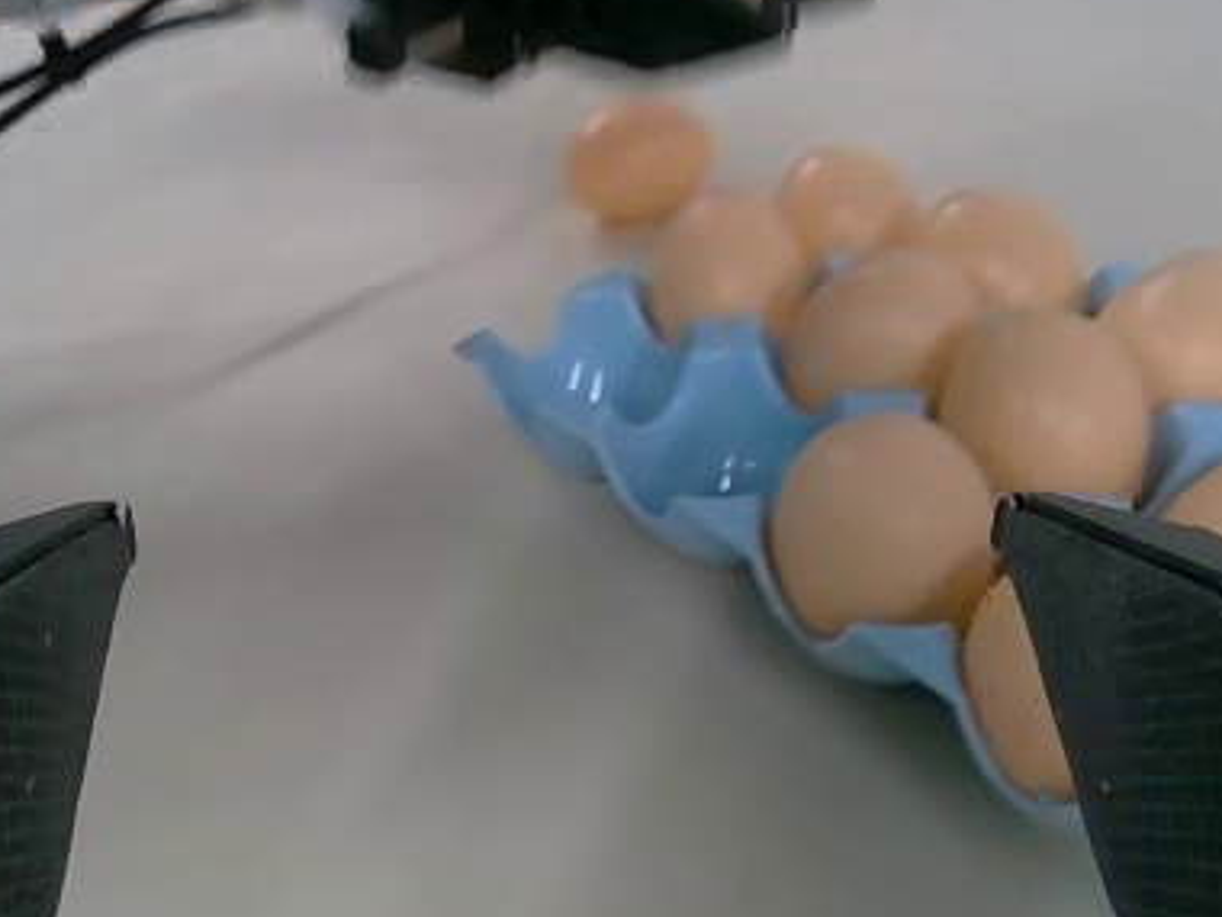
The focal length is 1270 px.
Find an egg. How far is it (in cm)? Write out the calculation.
Location: (879, 535)
Edges: (867, 420), (894, 621)
Span in pixels = sqrt((894 - 867)**2 + (621 - 420)**2) = 203 px
Real span ~ 3.9 cm
Distance from the camera = focal length * real span / span in pixels = 1270 * 3.9 / 203 = 24.4 cm
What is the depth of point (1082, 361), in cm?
25.4
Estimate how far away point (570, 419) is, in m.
0.301
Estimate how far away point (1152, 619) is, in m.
0.081
